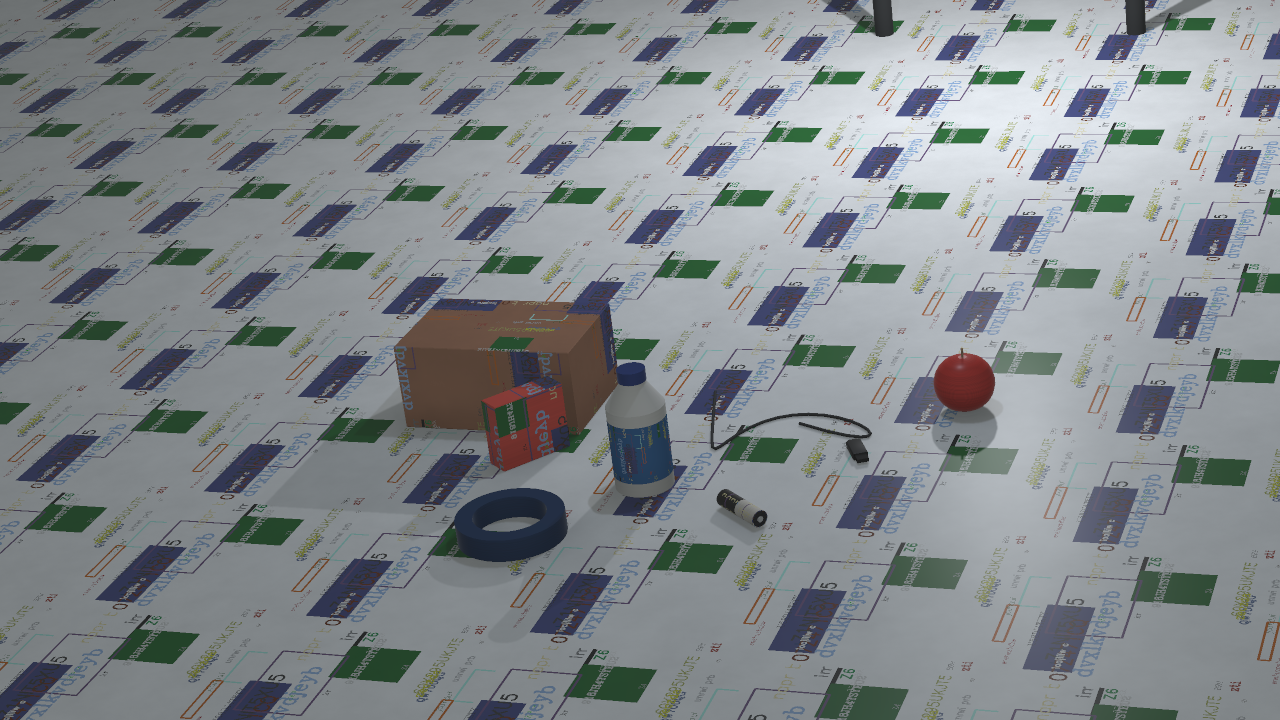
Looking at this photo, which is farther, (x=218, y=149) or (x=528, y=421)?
(x=218, y=149)

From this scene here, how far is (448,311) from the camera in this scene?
3031 millimetres

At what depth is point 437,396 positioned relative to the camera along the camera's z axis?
9.735ft

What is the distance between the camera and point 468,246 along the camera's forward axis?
348.0cm

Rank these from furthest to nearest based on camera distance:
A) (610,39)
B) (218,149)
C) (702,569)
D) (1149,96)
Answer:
(610,39)
(218,149)
(1149,96)
(702,569)

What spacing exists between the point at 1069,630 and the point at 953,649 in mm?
107

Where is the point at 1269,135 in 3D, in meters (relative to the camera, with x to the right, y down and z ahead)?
(0.818, -0.292, 3.511)

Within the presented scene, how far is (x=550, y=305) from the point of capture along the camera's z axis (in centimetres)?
301.3

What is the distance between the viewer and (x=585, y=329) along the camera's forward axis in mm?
2940

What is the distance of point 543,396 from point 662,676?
503mm

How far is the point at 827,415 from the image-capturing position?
289.6 cm

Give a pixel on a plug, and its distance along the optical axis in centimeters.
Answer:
[857, 450], 280.0 centimeters

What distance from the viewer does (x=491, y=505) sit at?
2.756m

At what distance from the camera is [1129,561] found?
2.540m

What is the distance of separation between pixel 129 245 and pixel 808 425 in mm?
1166

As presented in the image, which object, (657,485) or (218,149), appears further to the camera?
(218,149)

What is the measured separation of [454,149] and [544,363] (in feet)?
3.246

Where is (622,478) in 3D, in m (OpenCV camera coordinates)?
(-0.018, 0.122, 2.776)
